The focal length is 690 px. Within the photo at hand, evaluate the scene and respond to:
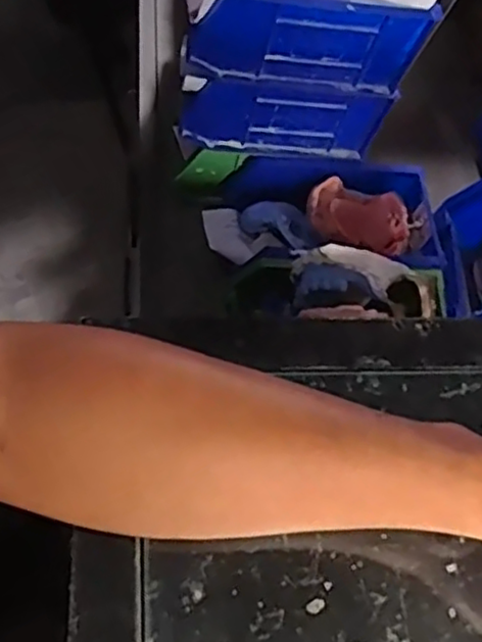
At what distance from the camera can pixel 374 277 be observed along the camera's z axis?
0.503 m

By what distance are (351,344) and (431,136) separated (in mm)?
452

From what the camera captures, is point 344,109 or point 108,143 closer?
point 344,109

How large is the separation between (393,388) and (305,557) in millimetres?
104

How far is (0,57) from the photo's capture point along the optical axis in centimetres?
137.8

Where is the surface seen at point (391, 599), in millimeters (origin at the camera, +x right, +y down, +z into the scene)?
(70, 128, 364)

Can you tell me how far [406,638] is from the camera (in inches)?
14.10

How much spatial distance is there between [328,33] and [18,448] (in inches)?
13.31

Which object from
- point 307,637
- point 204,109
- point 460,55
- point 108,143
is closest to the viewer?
point 307,637

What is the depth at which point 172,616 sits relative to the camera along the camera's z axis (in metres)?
0.344

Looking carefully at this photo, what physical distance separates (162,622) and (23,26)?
1.272 metres

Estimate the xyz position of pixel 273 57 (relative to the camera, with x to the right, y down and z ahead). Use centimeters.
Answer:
(2.4, -19.3, 48.2)

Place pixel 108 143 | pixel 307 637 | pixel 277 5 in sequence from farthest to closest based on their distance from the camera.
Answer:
pixel 108 143 → pixel 277 5 → pixel 307 637

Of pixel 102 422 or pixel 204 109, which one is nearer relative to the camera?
pixel 102 422

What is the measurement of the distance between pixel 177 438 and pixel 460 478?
12.2cm

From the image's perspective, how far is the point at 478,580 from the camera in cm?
37.5

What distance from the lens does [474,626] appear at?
365 mm

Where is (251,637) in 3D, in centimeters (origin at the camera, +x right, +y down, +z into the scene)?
(0.4, 13.9, 34.6)

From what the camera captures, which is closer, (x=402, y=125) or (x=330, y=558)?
(x=330, y=558)

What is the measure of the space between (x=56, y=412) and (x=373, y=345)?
0.632 ft

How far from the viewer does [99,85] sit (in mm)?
1512

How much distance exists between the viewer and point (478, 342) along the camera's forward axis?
0.428 meters

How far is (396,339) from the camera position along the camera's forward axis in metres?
0.418
